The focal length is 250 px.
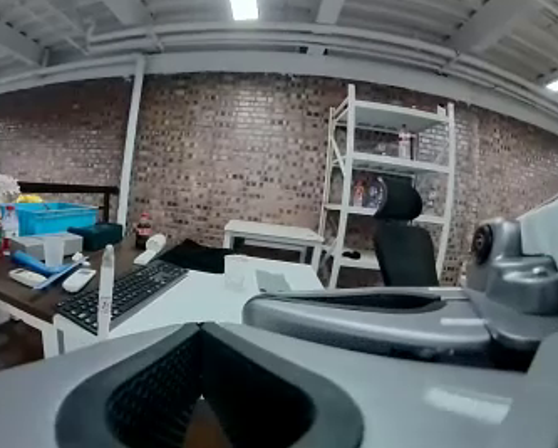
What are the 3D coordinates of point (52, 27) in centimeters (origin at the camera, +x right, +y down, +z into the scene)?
(-220.6, -212.3, 147.0)

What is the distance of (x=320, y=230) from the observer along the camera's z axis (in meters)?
2.656

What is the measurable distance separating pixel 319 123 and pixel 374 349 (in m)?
2.784

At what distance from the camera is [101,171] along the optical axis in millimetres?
2407

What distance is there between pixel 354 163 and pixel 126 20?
2663mm

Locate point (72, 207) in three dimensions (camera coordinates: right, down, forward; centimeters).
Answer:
(-102.7, -7.3, 98.8)

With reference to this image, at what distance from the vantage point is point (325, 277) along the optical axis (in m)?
2.615

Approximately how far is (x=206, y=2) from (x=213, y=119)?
1276 millimetres

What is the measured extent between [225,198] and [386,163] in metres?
1.543

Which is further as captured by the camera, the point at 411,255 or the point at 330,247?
the point at 330,247

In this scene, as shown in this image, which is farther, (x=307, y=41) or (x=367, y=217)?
(x=367, y=217)

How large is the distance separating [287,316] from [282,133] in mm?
2673

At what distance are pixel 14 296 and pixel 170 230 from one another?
2.306 meters

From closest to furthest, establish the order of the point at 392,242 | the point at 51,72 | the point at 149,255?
the point at 149,255 → the point at 392,242 → the point at 51,72

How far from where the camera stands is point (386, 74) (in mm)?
2620

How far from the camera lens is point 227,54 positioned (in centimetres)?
242.6

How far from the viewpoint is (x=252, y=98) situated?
252.1cm

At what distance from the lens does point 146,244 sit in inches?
36.61

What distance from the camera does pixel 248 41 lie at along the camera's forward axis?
7.118 ft

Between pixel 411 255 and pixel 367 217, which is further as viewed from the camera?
pixel 367 217

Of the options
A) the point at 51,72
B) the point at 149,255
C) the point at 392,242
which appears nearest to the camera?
the point at 149,255

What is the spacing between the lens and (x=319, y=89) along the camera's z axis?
8.476ft

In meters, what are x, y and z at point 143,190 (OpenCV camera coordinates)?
(-1.492, -0.371, 2.507)
